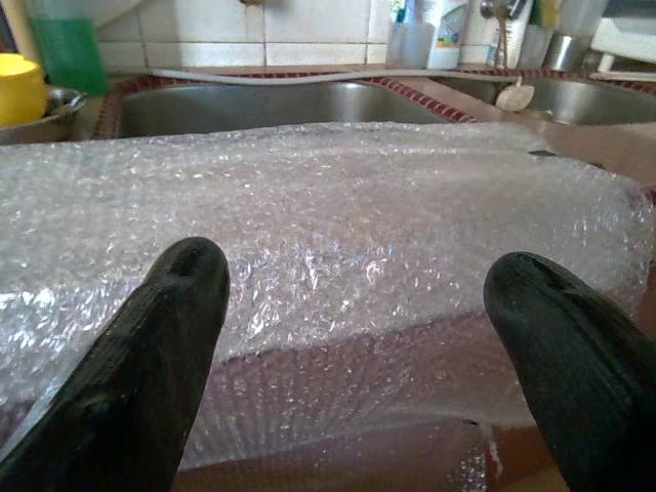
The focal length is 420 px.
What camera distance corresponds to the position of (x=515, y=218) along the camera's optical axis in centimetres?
27.1

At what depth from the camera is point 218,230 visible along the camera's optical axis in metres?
0.227

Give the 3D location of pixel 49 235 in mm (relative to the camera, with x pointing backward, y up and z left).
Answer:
(-214, 5, 147)

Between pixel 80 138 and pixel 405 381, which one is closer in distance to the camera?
pixel 405 381

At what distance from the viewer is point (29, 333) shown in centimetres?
18.7

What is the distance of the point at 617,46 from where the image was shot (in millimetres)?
800

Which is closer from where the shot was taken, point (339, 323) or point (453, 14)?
point (339, 323)

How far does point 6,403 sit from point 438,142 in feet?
1.090

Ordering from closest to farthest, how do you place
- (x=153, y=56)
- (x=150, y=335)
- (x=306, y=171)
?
(x=150, y=335) → (x=306, y=171) → (x=153, y=56)

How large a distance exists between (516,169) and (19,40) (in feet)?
1.723

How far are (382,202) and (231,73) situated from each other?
509 millimetres

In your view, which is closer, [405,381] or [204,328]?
[204,328]

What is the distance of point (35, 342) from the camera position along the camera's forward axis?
18.8cm

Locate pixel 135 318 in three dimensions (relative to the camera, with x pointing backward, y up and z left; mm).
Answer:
(-69, -12, 33)

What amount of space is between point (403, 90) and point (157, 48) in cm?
39.1

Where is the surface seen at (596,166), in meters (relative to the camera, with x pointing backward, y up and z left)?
(-0.374, 0.072, -0.238)

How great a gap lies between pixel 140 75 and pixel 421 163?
0.489 metres

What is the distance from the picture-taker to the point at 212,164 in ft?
0.954

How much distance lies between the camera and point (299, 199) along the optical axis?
0.844ft

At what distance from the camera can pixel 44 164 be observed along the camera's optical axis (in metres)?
0.283

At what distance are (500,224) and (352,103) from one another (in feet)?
1.614

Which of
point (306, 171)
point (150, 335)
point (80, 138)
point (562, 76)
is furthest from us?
point (562, 76)

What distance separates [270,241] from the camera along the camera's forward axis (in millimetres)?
224
